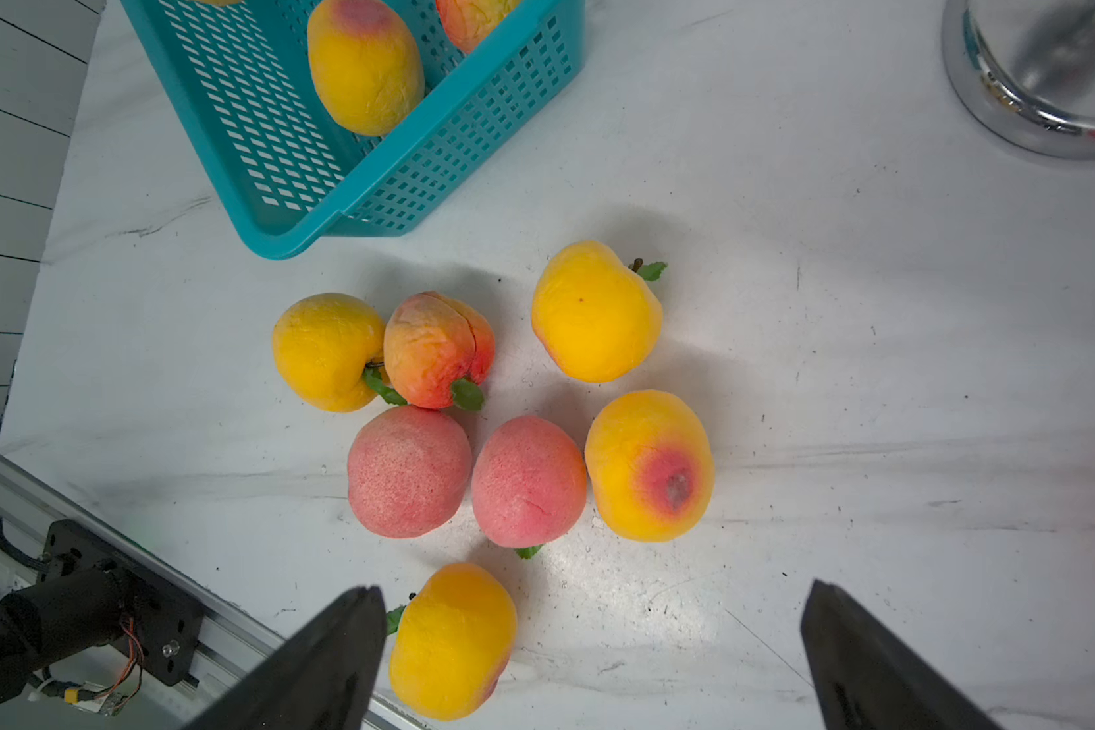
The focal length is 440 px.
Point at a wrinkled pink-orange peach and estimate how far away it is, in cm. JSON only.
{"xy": [438, 337], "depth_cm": 27.1}
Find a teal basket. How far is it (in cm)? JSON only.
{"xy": [306, 181], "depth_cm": 31.4}
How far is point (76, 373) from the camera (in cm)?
44.4
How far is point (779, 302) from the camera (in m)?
0.280
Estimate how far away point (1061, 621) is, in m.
0.238
